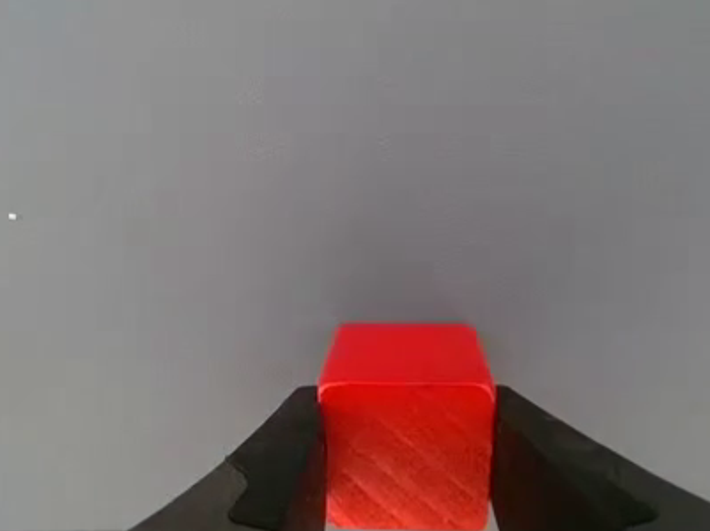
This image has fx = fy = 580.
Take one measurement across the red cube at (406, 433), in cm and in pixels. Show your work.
Actual size ~ 3.9 cm
Opposite edges: (406, 324), (406, 530)
Size in the image = 530 - 324 = 206 px
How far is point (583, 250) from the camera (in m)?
0.111
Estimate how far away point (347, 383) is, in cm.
9.3
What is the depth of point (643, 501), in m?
0.062
